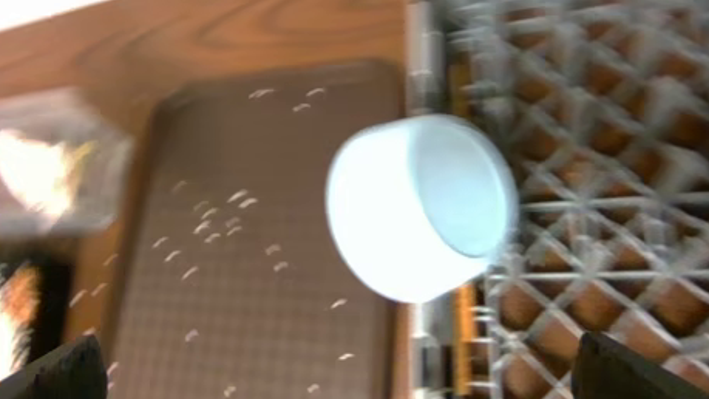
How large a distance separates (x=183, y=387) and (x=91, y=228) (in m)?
0.21

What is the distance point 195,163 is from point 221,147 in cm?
3.4

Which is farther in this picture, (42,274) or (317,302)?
(42,274)

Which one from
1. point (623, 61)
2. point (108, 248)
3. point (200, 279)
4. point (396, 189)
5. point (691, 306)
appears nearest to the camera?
point (396, 189)

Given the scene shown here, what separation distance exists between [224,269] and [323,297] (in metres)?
0.11

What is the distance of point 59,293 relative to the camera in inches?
21.00

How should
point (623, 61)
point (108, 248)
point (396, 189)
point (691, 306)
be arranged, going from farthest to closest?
point (108, 248) > point (623, 61) > point (691, 306) > point (396, 189)

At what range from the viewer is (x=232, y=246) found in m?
0.49

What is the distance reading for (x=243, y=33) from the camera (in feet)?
1.91

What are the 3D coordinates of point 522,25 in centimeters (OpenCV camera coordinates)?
(15.1, -15.7, 45.2)

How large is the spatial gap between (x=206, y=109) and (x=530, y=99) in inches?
13.49

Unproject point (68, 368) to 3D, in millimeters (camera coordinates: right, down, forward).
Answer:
(-49, 29, 84)

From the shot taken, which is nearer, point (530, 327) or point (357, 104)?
point (530, 327)

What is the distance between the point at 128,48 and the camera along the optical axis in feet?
2.10

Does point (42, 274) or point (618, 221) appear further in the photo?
point (42, 274)

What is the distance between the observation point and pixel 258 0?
0.59m

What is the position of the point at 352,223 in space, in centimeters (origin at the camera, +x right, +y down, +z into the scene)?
(-0.1, 1.4, 28.7)

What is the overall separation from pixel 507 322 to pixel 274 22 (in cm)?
40.9

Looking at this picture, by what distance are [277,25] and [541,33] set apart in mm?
288

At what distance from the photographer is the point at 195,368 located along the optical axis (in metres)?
0.46

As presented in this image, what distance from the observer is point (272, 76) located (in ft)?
1.77

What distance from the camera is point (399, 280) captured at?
0.949ft

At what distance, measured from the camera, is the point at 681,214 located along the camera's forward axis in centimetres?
35.7
